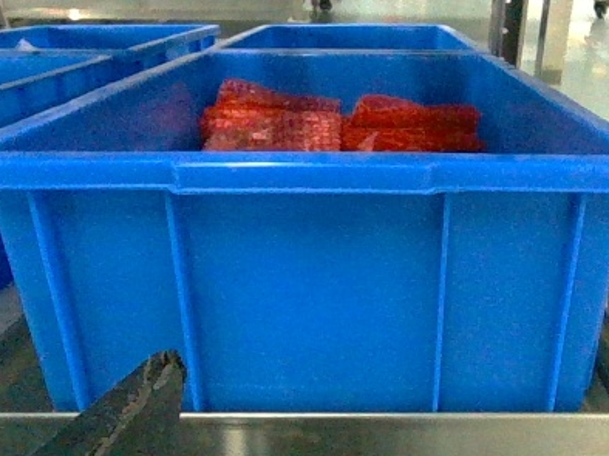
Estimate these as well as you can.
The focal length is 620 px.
* **side offset from the gripper to the large blue plastic bin at pixel column 337, row 282 (centimetres; use signs: + is right):** -3.0
* **remaining TCP advance to the large blue plastic bin at pixel column 337, row 282 (centimetres):** 18.5
